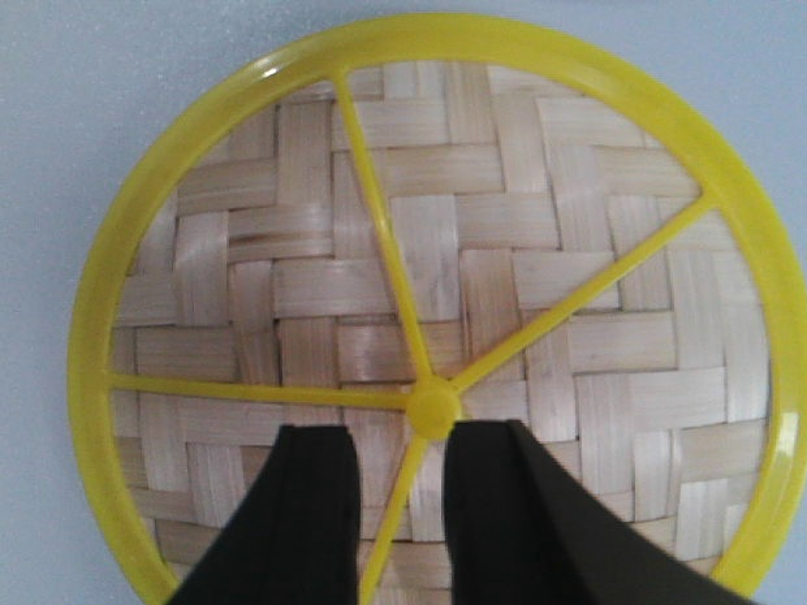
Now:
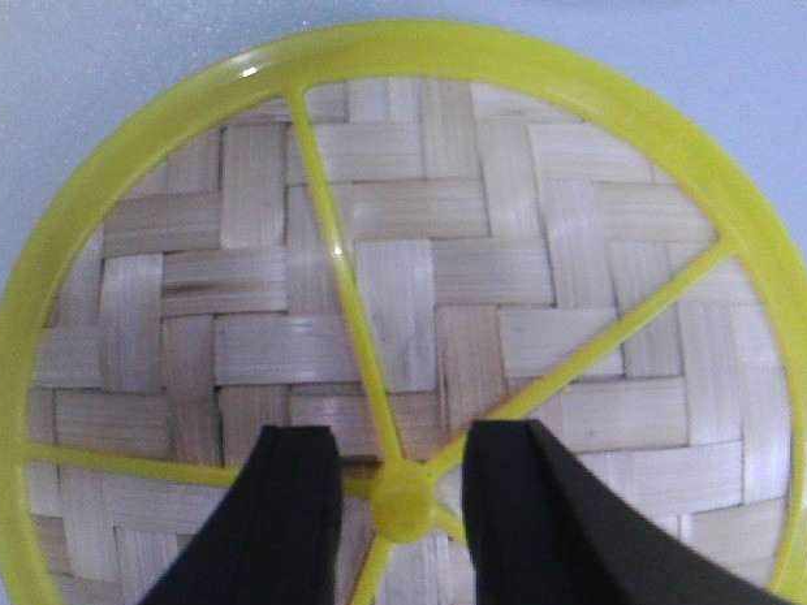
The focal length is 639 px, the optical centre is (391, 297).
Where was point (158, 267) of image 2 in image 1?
[224, 222]
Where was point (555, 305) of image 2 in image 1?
[560, 248]
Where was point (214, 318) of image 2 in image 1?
[272, 262]
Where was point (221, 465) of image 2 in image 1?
[280, 385]
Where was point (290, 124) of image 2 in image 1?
[335, 101]
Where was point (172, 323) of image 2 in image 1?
[237, 267]
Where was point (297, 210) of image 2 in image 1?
[341, 171]
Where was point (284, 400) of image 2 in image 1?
[332, 329]
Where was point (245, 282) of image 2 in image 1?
[298, 233]
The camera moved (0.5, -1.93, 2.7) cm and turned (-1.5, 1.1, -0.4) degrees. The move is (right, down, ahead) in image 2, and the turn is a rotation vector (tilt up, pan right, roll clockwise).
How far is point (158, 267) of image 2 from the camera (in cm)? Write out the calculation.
Same point in image 1: (224, 222)
Lens distortion: small
Corrected for the turn = (224, 222) rotated by (1.5, -1.1, 0.4) degrees = (211, 203)
Shift in y = 203 - 267 = -64 px
Pixels from centre = 203 - 297 = -94 px
Depth = (focal length · move down - pixels from centre · move ahead) / shift = (639 · (-1.93) - (-94) · 2.7) / (-64) = (-1233.27 - (-253.8)) / (-64) = -979.47 / (-64) = 15.3 cm
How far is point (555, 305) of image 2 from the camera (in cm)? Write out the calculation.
Same point in image 1: (560, 248)
Lens distortion: small
Corrected for the turn = (560, 248) rotated by (1.5, -1.1, 0.4) degrees = (548, 233)
Shift in y = 233 - 305 = -72 px
Pixels from centre = 233 - 297 = -64 px
Depth = (focal length · move down - pixels from centre · move ahead) / shift = (639 · (-1.93) - (-64) · 2.7) / (-72) = (-1233.27 - (-172.8)) / (-72) = -1060.47 / (-72) = 14.7 cm
